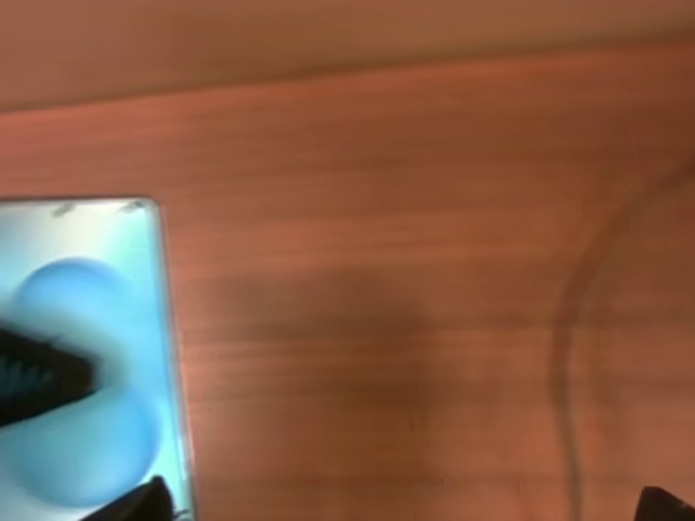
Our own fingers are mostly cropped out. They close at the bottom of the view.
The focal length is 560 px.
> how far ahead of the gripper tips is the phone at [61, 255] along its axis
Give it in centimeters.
About 13 centimeters.
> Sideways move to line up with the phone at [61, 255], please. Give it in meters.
0.13 meters to the left.
